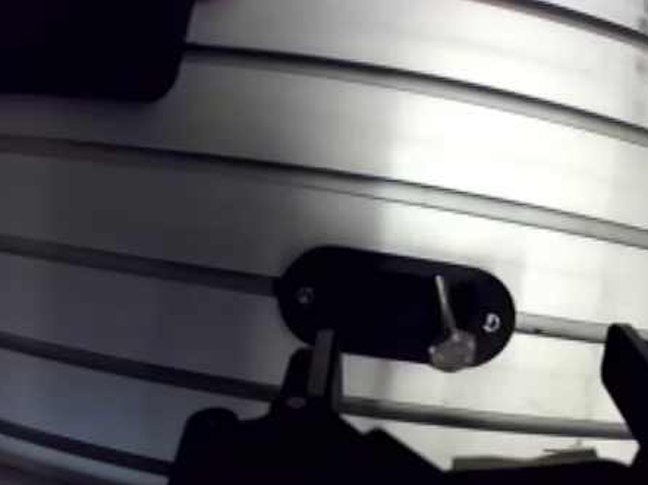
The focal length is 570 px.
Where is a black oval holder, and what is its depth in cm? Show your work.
Location: (346, 299)
Endpoints: (272, 288), (515, 328)
Apparent size = sqrt((515 - 272)^2 + (328 - 288)^2) = 246 px
True size ≈ 10.8 cm
Depth = focal length * true size / apparent size = 570 * 10.8 / 246 = 25.0 cm
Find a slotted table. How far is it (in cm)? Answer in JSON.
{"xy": [167, 189], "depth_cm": 23.8}
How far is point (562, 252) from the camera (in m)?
0.25
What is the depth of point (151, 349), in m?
0.25
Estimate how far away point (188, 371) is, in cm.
25.4
